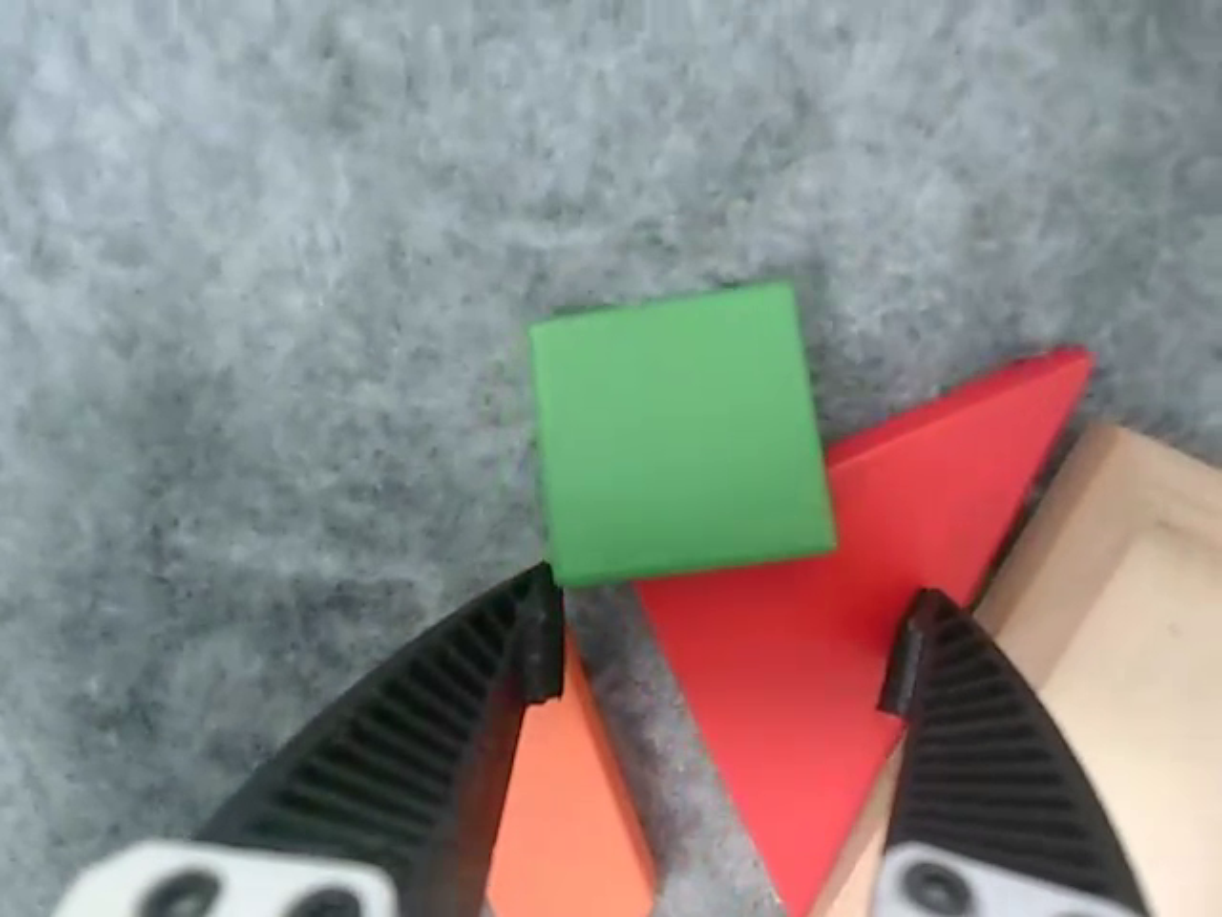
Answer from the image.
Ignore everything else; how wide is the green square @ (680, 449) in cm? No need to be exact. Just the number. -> 3
